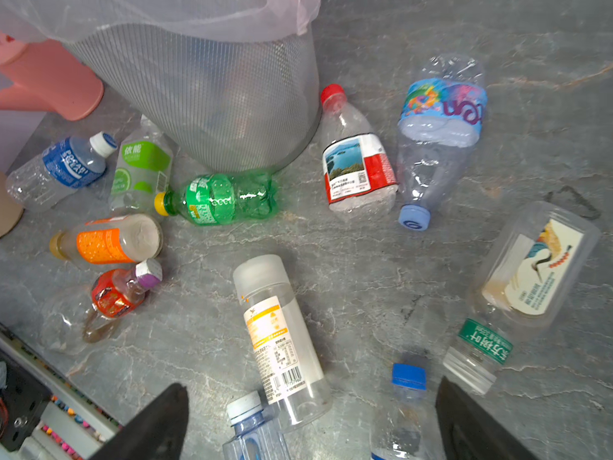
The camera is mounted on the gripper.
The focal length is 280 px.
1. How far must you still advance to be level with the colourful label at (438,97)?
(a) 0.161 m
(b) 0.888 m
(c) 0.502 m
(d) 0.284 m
(d) 0.284 m
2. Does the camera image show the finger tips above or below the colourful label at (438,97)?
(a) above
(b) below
(b) below
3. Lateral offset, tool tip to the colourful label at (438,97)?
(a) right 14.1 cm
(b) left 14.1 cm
(a) right 14.1 cm
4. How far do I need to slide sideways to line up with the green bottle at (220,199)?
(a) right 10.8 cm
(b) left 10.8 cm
(b) left 10.8 cm
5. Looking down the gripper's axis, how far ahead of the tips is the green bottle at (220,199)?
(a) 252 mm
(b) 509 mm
(a) 252 mm
